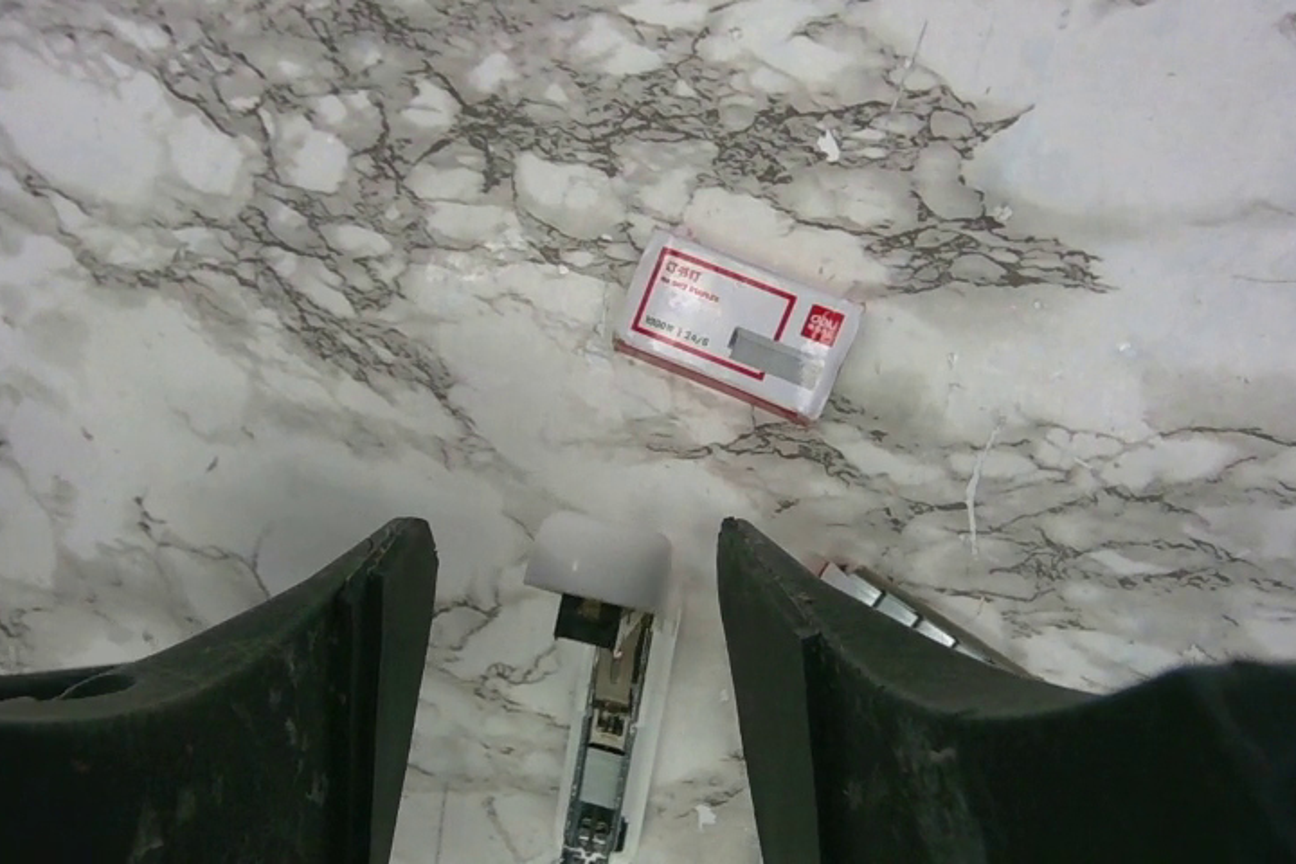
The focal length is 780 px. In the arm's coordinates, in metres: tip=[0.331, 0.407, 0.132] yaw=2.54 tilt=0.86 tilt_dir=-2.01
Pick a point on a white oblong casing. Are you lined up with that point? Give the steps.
White oblong casing: at (598, 558)
Where the gripper would land if it went straight down: (573, 535)
Offset right in the image ≈ 0.005 m
Offset up in the image ≈ -0.004 m
Image right, in the arm's axes = (cos(yaw), sin(yaw)) = (cos(2.54), sin(2.54)) = (-0.824, 0.566)
Image up, in the arm's axes = (-sin(yaw), cos(yaw)) = (-0.566, -0.824)
Move = offset right × image right + offset up × image up = 0.005 × (-0.824, 0.566) + (-0.004) × (-0.566, -0.824) = (-0.002, 0.006) m
Target = tip + move = (0.331, 0.407) + (-0.002, 0.006) = (0.329, 0.413) m
Distance to move = √((-0.002)² + 0.006²) = 0.006 m
Lined up (within 0.02 m)? 0.006 < 0.02, so yes
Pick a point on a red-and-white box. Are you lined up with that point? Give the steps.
Red-and-white box: at (726, 323)
Where the gripper would land if it went straight down: (573, 535)
Offset right in the image ≈ 0.025 m
Offset up in the image ≈ 0.050 m
Image right, in the arm's axes = (cos(yaw), sin(yaw)) = (cos(2.54), sin(2.54)) = (-0.824, 0.566)
Image up, in the arm's axes = (-sin(yaw), cos(yaw)) = (-0.566, -0.824)
Move = offset right × image right + offset up × image up = 0.025 × (-0.824, 0.566) + 0.050 × (-0.566, -0.824) = (-0.049, -0.027) m
Target = tip + move = (0.331, 0.407) + (-0.049, -0.027) = (0.282, 0.380) m
Distance to move = √((-0.049)² + (-0.027)²) = 0.056 m
Lined up (within 0.02 m)? 0.056 ≥ 0.02, so no
